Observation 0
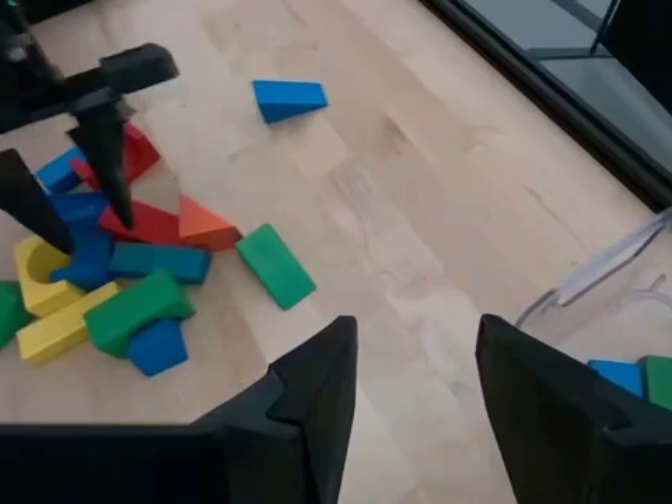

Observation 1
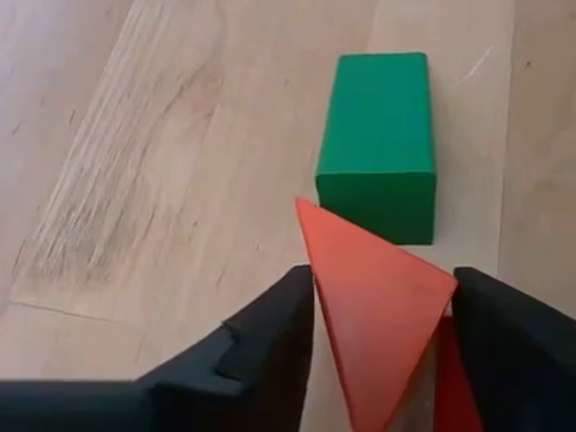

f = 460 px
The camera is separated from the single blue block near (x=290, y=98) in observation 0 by 40.5 centimeters.
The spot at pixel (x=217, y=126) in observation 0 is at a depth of 42.5 centimeters.
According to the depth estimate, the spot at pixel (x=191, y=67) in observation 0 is 47.0 centimeters from the camera.
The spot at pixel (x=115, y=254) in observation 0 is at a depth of 35.9 centimeters.
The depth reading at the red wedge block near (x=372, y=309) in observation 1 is 9.4 centimeters.
